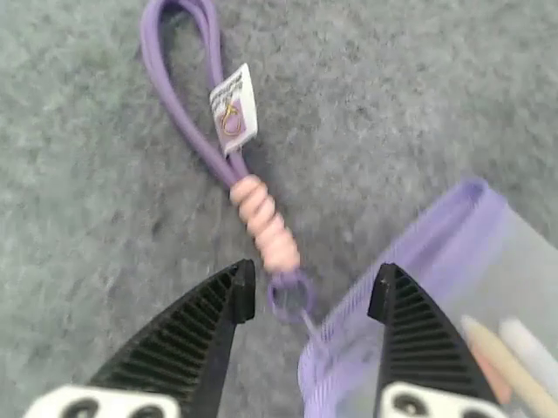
Operator: Please verify whether the lens is less than 30 cm from the point at (57, 182). Return a boolean.
Robot: true
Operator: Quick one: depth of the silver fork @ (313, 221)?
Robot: I can't answer that: there isn't a silver fork in the photo.
Operator: In this picture, how far from the camera is the purple pouch @ (411, 252)?
Robot: around 17.8 cm
